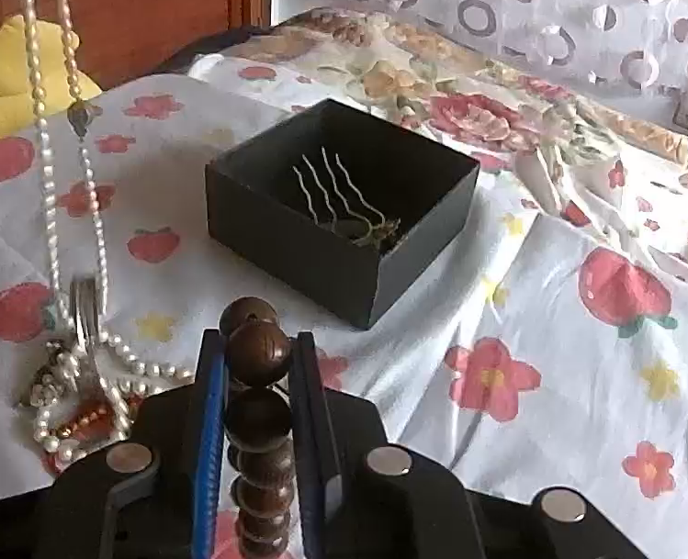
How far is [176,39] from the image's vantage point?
1.199 metres

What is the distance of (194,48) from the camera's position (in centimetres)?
122.5

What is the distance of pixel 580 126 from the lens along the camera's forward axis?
1173 millimetres

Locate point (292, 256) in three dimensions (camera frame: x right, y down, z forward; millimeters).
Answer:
(-29, -13, 323)

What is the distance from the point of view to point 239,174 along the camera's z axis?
0.358m

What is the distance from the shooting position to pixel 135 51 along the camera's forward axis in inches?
43.25

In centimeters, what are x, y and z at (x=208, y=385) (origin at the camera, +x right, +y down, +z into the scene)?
(-2.4, 2.0, 10.1)

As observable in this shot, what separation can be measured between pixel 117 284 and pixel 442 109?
97.2 cm

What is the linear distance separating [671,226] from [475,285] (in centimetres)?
78.8

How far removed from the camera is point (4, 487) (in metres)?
0.219

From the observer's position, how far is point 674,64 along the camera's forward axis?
1692mm

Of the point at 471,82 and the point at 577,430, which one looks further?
the point at 471,82

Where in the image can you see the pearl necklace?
(47, 162)

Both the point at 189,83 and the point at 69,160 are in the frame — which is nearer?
the point at 69,160

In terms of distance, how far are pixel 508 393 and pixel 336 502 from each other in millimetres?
241

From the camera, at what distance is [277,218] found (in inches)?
12.34

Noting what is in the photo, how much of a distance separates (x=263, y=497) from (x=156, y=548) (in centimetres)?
5.6

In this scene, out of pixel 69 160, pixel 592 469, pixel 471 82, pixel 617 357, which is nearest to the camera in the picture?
pixel 592 469

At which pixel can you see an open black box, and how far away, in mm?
[344, 198], 389 mm

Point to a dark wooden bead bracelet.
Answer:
[262, 419]
